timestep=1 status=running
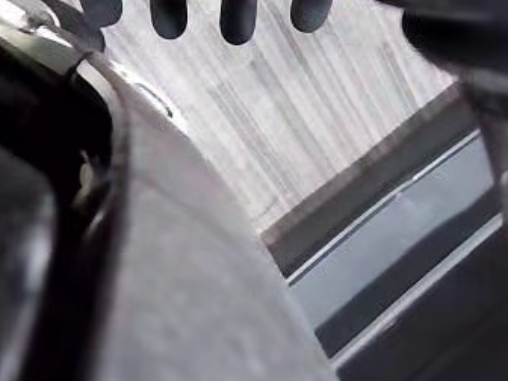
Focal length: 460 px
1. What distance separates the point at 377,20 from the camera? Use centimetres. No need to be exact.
68 cm.
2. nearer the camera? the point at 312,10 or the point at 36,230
The point at 36,230.
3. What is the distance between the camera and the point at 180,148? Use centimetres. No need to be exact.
12 cm.
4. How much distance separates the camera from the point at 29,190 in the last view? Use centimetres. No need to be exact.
6 cm.
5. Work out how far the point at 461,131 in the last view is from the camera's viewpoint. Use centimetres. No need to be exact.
69 cm.
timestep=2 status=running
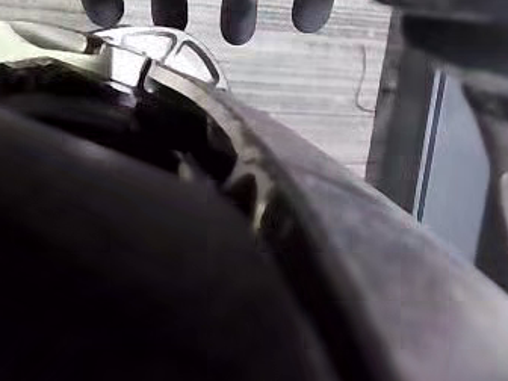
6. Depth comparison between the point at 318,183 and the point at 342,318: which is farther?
The point at 318,183.
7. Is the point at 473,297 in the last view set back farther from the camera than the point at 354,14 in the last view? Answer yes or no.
No.
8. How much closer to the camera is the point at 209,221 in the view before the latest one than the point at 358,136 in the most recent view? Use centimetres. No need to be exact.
64 cm.
